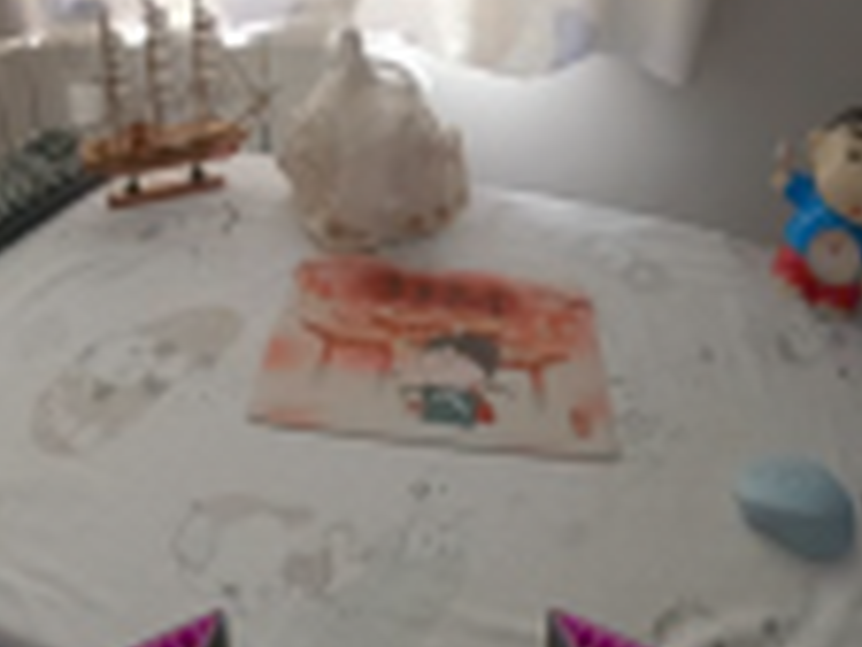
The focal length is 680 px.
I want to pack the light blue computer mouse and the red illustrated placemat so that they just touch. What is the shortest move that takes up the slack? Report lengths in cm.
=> 9.7 cm.
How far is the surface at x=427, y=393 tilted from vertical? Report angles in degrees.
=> 89°.
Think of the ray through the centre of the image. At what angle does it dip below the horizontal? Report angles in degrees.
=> 38°.
